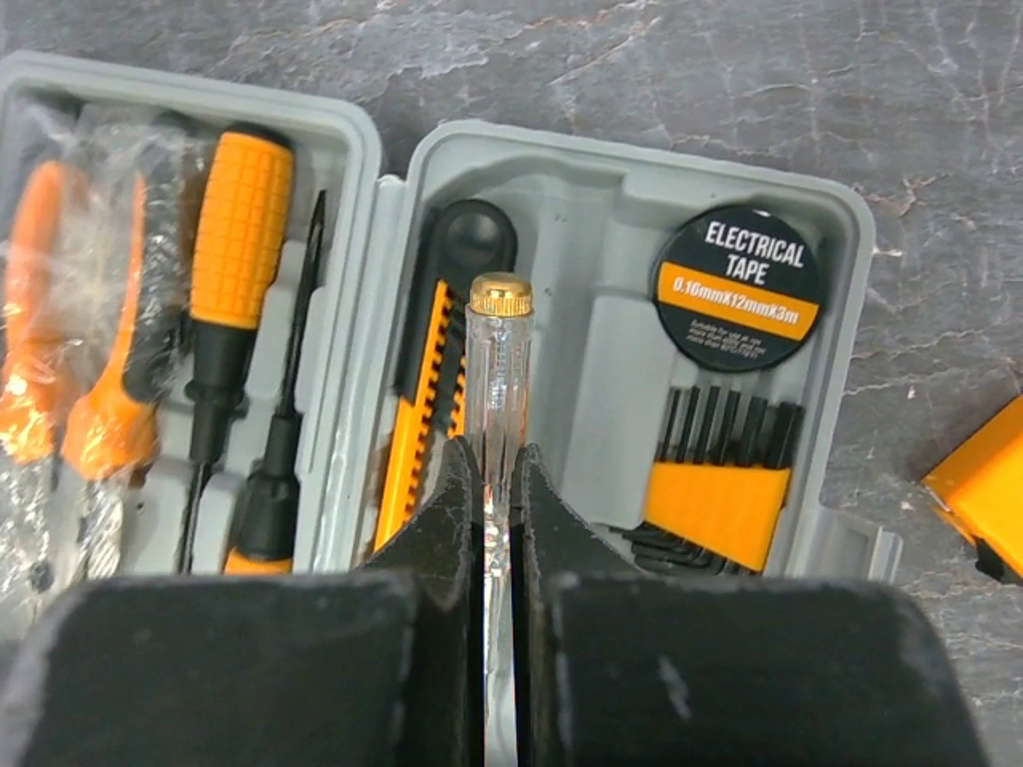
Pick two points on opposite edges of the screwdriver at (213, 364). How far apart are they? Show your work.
Physical span ≈ 12.8 cm
Edge pixels: (175, 557), (261, 128)
Span in pixels = √((261 - 175)² + (557 - 128)²) = 438 px
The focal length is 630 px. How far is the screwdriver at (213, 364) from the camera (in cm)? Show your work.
Distance from the camera = focal length × physical span / span in pixels = 630 × 12.8 / 438 = 18.4 cm
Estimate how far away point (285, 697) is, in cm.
3.1
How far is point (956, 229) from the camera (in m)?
0.175
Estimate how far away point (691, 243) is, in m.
0.165
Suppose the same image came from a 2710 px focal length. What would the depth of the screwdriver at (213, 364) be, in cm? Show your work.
Distance from the camera = focal length × physical span / span in pixels = 2710 × 12.8 / 438 = 79.2 cm
